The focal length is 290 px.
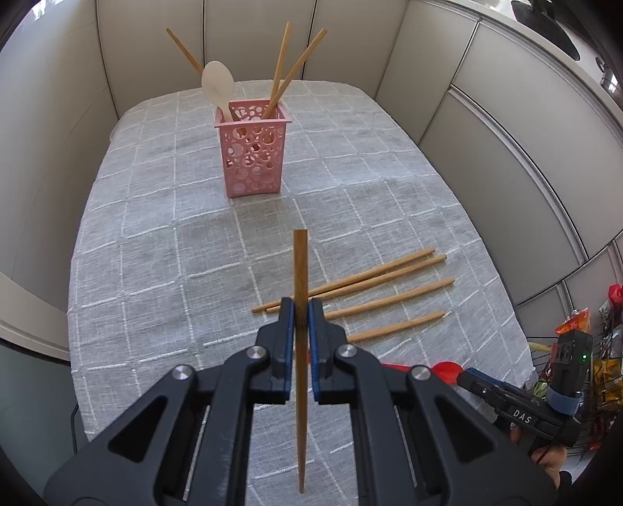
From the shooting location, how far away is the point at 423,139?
2.592ft

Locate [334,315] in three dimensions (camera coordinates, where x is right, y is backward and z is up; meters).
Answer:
(0.032, -0.217, -0.066)

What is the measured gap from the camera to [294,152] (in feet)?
1.100

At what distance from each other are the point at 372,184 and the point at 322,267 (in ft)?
0.494

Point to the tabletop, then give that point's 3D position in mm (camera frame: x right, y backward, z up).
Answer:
[156,241], at (-155, -227, 3)

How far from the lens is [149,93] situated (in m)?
0.631

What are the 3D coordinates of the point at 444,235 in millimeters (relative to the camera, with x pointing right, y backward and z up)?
(202, -295, 13)

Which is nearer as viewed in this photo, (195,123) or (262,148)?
(262,148)

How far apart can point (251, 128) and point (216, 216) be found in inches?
4.08

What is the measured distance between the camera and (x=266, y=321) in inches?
8.20

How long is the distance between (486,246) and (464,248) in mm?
507

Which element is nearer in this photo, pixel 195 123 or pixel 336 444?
pixel 336 444

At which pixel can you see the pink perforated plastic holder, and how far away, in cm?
(251,154), 23.2 cm

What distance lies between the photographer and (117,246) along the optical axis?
0.705 ft

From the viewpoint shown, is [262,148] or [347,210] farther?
[347,210]

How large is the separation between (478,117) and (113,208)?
91.9cm

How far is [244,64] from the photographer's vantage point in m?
0.684

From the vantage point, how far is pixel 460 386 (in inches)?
7.45

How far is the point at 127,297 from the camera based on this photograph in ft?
0.627
